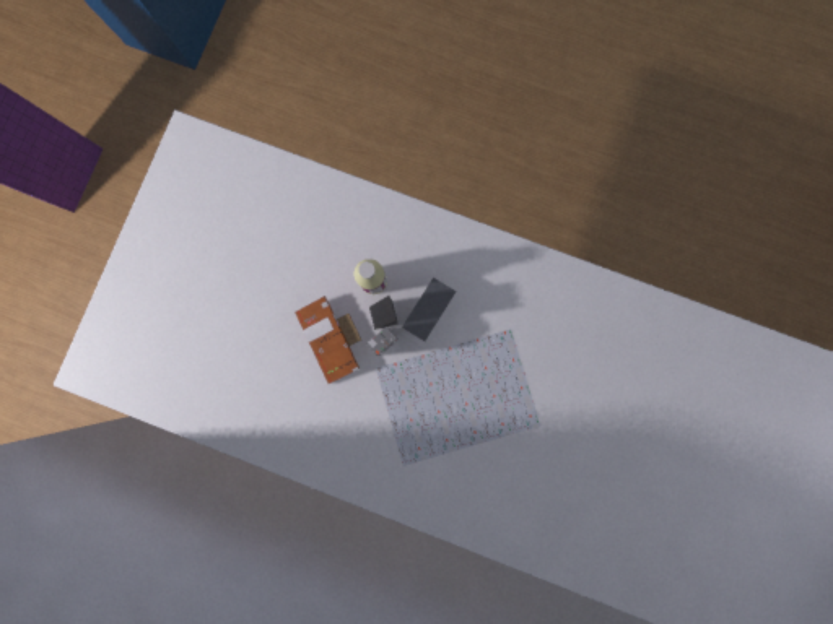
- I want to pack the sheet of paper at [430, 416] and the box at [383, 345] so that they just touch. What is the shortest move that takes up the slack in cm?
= 2
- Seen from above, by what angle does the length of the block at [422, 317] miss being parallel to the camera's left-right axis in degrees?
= 58
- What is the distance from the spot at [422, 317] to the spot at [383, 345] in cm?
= 10
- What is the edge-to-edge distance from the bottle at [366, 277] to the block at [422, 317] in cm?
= 8
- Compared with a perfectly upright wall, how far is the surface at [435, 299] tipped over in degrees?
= 90
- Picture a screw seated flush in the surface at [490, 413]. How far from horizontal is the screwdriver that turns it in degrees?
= 90
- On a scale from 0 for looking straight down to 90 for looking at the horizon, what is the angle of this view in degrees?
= 5
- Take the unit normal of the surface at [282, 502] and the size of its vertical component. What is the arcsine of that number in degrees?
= 0
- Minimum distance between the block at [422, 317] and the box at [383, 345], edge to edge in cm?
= 2
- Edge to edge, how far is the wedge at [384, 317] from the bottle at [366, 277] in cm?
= 2
